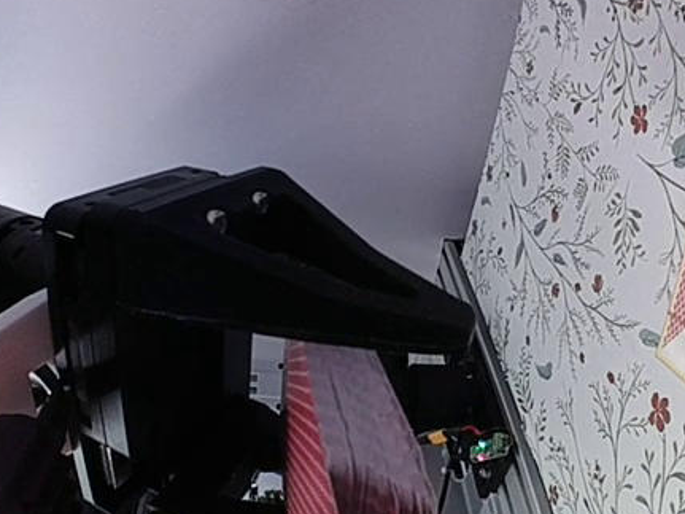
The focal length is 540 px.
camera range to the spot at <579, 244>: 34.1 cm
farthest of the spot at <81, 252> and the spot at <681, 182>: the spot at <681, 182>
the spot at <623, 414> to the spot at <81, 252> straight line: 28.0 cm
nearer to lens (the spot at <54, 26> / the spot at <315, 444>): the spot at <315, 444>
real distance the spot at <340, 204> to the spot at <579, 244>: 34.3 cm
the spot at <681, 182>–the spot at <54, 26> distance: 59.3 cm
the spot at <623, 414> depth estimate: 26.7 cm
